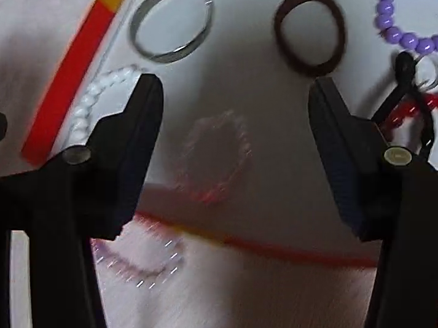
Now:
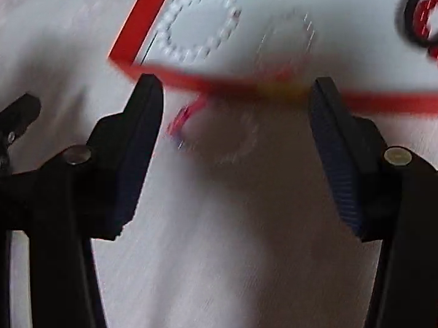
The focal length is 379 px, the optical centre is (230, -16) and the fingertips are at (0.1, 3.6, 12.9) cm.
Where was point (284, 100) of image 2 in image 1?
[208, 235]
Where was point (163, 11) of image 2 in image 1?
[82, 93]
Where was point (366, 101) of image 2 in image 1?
[301, 259]
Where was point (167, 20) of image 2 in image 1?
[86, 104]
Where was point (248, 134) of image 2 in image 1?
[169, 265]
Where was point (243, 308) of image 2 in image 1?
out of view
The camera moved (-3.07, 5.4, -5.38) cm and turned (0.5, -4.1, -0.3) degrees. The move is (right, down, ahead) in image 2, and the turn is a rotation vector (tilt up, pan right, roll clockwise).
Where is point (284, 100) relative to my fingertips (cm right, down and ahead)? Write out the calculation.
In image 1: (208, 235)
Lens distortion: too large to triangulate
Estimated depth ≈ 19.9 cm
Right of the camera ≈ 3.0 cm
Down from the camera ≈ 6.3 cm
Offset = (right, down, depth) − fingertips = (3.0, 6.3, 19.9) − (0.1, 3.6, 12.9) = (2.9, 2.7, 7.0) cm
Is that point where the fingertips would close? no
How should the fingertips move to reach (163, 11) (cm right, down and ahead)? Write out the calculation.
In image 1: (82, 93)
Lens distortion: too large to triangulate
Estimated depth ≈ 29.5 cm
Right of the camera = (x − centre x) × depth / focal length = (163 − 230) × 29.5 / 379 = -5.2 cm
Down from the camera = (y − centre y) × depth / focal length = (11 − (-16)) × 29.5 / 379 = 2.1 cm
Offset = (right, down, depth) − fingertips = (-5.2, 2.1, 29.5) − (0.1, 3.6, 12.9) = (-5.3, -1.5, 16.6) cm
Is that point where the fingertips would close? no
